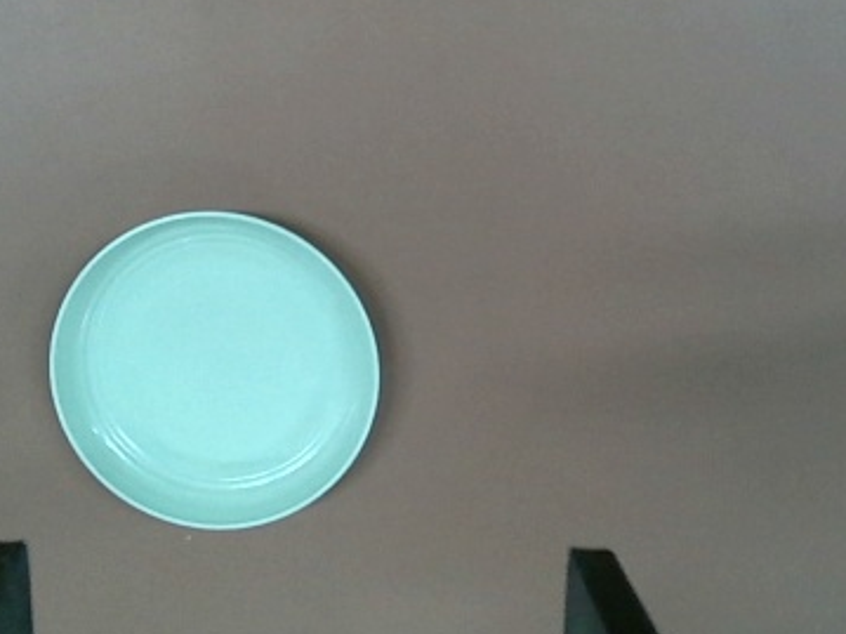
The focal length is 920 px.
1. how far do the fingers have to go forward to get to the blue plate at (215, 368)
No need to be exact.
400 millimeters.
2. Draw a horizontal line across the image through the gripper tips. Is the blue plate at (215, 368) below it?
No.
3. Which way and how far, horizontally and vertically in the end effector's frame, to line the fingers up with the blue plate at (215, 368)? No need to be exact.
Left by 79 millimeters; down by 69 millimeters.
